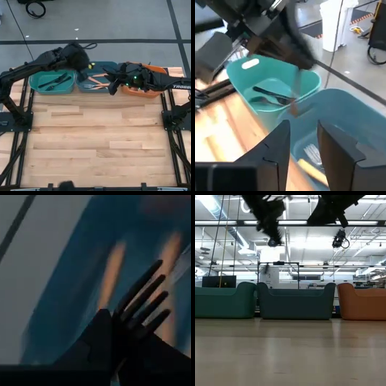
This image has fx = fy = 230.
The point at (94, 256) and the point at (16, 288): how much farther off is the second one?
Around 110.6 centimetres
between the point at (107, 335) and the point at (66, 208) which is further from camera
The point at (66, 208)
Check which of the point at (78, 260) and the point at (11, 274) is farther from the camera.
The point at (11, 274)
